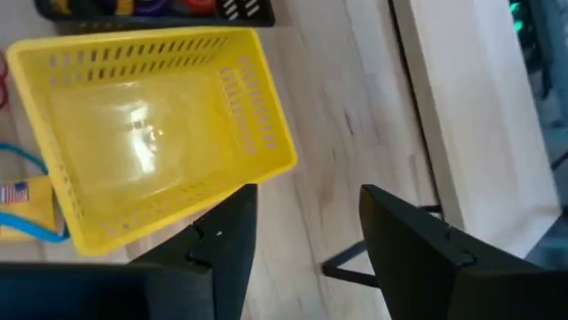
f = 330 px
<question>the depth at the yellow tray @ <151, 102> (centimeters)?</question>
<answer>25.1 centimeters</answer>
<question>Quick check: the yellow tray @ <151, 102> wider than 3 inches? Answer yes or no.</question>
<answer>Yes</answer>
